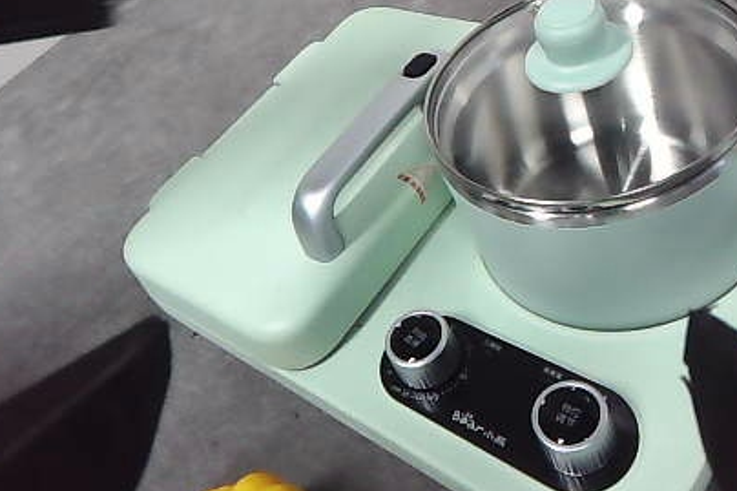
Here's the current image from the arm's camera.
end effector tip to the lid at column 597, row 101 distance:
25 centimeters
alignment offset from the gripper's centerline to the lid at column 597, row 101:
right: 7 centimeters / down: 4 centimeters
